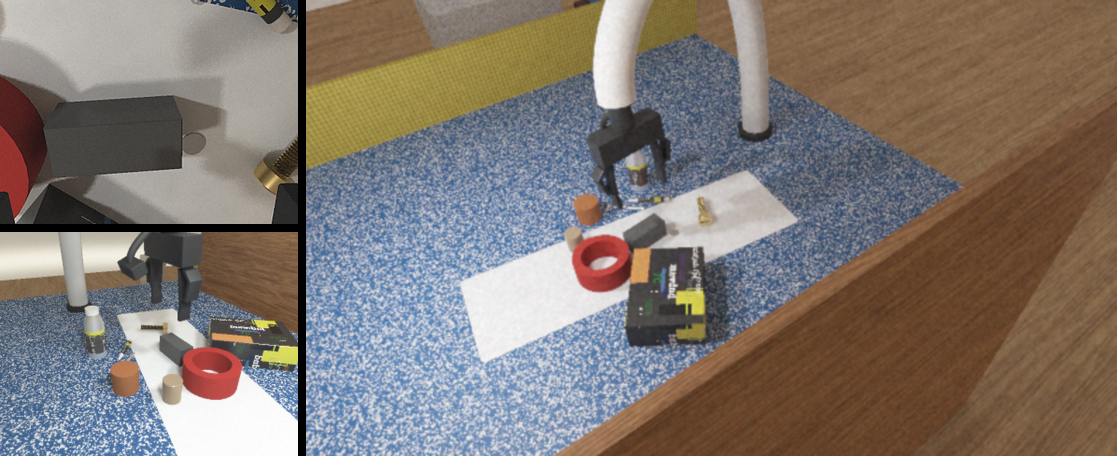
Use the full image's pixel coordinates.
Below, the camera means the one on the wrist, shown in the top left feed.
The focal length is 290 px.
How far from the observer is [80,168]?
0.609ft

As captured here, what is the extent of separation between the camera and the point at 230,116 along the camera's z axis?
0.227 metres

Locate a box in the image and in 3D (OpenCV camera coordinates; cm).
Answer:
(115, 136), at (-2.1, 1.5, 17.9)

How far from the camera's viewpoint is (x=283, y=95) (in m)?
0.223

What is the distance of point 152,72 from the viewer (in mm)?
209

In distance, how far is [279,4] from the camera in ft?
0.647

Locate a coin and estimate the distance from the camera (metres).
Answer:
[193, 143], 0.232 metres

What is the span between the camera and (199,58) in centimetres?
20.8

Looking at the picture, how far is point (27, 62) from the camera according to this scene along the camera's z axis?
7.91 inches

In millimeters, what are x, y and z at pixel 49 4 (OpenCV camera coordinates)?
(-63, -68, 188)

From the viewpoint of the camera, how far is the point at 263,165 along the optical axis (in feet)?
0.750

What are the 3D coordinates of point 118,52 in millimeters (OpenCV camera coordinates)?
(-21, -40, 202)
